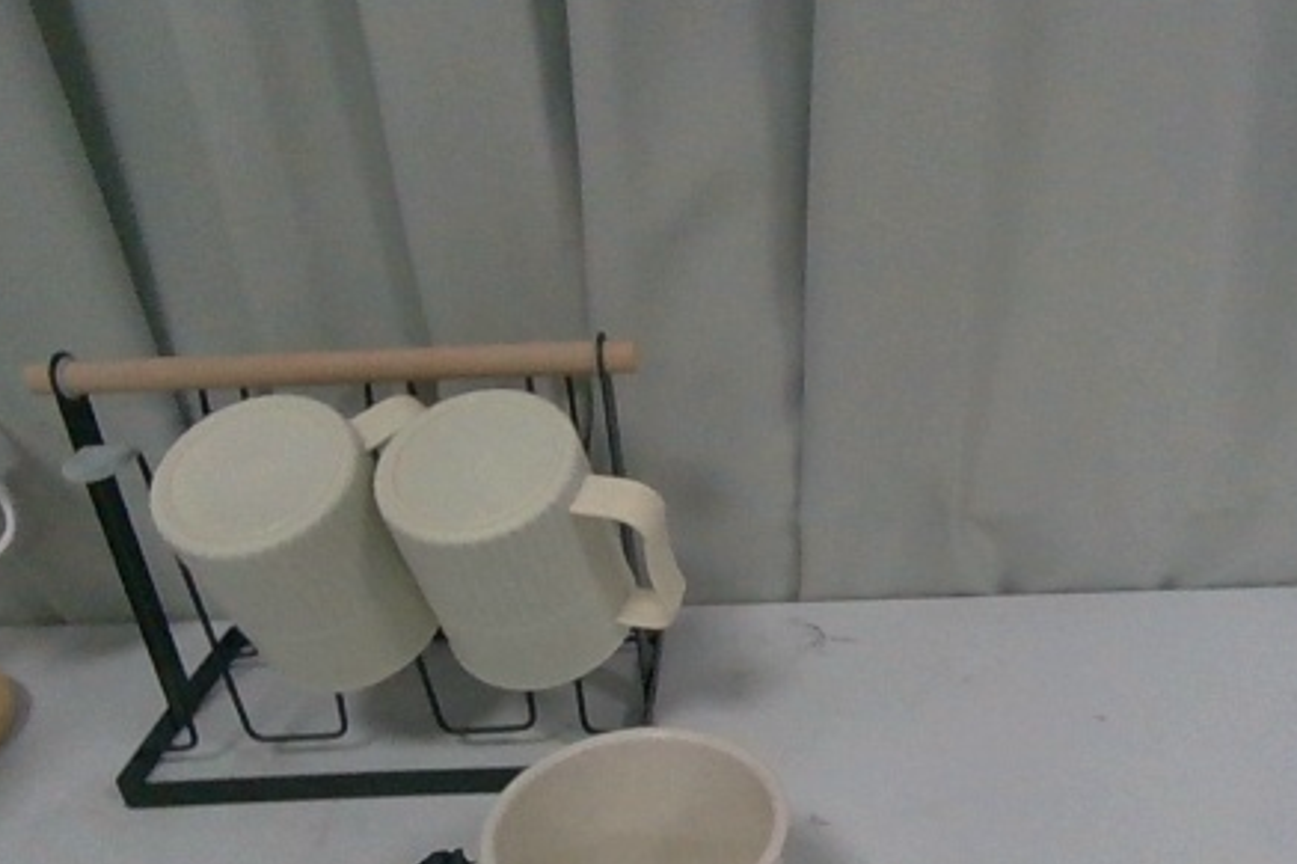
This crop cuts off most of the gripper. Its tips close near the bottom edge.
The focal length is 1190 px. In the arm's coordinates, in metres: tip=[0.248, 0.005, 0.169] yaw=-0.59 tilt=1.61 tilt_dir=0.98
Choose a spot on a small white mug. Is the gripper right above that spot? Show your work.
Small white mug: pixel (500, 518)
Going straight down, the gripper lands: below the picture
Gap right in the picture ~ -0.118 m
Gap up in the picture ~ 0.292 m
Picture right, in the arm's axes = (cos(yaw), sin(yaw)) = (cos(-0.59), sin(-0.59)) = (0.831, -0.556)
Picture up, in the arm's axes = (-sin(yaw), cos(yaw)) = (0.556, 0.831)
Move = gap right * picture right + gap up * picture up = -0.118 * (0.831, -0.556) + 0.292 * (0.556, 0.831) = (0.064, 0.308) m
Goal = tip + move = (0.248, 0.005) + (0.064, 0.308) = (0.312, 0.313) m
Distance to move = sqrt(0.064**2 + 0.308**2) = 0.315 m
Lined up (within 0.02 m)? 0.315 >= 0.02, so no
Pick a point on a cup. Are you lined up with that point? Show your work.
Cup: pixel (633, 853)
Going straight down, the gripper lands: below the picture
Gap right in the picture ~ -0.078 m
Gap up in the picture ~ 0.253 m
Picture right, in the arm's axes = (cos(yaw), sin(yaw)) = (cos(-0.59), sin(-0.59)) = (0.831, -0.556)
Picture up, in the arm's axes = (-sin(yaw), cos(yaw)) = (0.556, 0.831)
Move = gap right * picture right + gap up * picture up = -0.078 * (0.831, -0.556) + 0.253 * (0.556, 0.831) = (0.076, 0.254) m
Goal = tip + move = (0.248, 0.005) + (0.076, 0.254) = (0.324, 0.259) m
Distance to move = sqrt(0.076**2 + 0.254**2) = 0.265 m
Lined up (within 0.02 m)? 0.265 >= 0.02, so no
